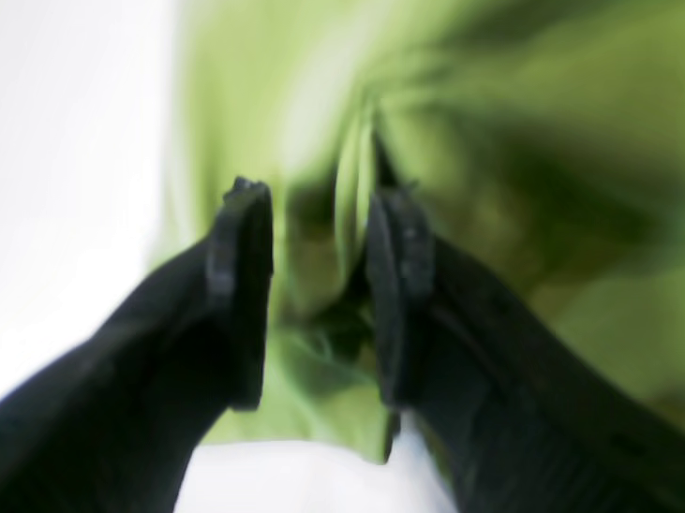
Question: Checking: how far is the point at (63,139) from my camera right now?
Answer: 9.4 in

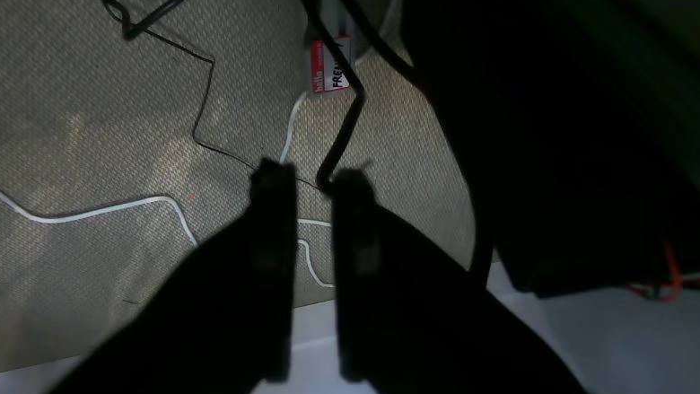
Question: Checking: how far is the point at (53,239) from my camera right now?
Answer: 30.4 in

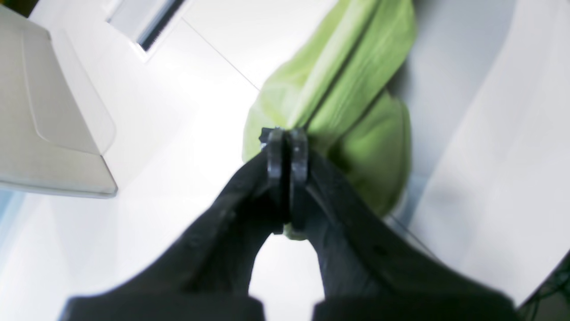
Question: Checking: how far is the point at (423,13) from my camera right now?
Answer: 11.3 in

